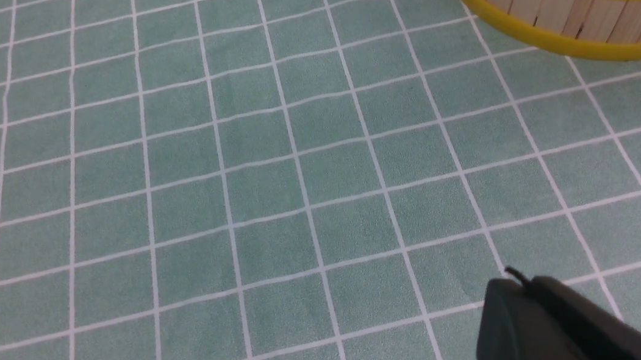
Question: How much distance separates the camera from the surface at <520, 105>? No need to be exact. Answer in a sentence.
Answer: The surface at <520, 105> sits 36 cm from the camera.

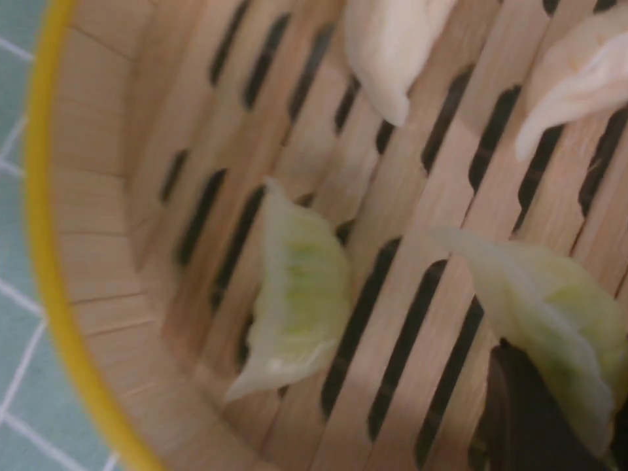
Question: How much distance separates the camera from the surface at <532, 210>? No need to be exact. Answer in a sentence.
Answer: The surface at <532, 210> sits 16 cm from the camera.

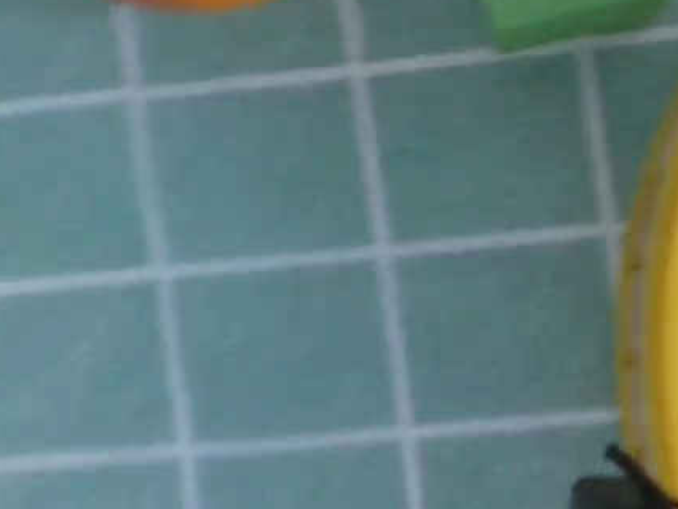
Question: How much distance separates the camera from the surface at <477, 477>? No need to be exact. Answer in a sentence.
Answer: The surface at <477, 477> sits 30 cm from the camera.

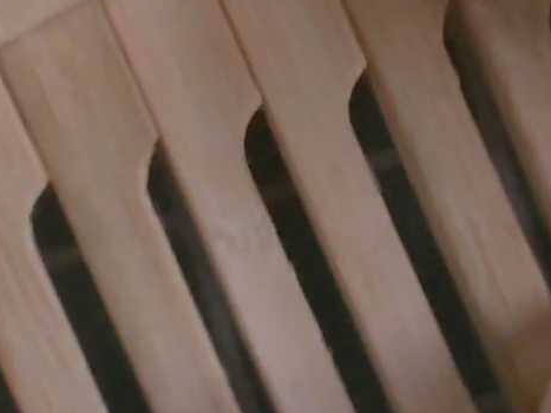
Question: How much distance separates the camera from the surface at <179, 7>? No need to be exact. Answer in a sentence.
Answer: The surface at <179, 7> sits 14 cm from the camera.

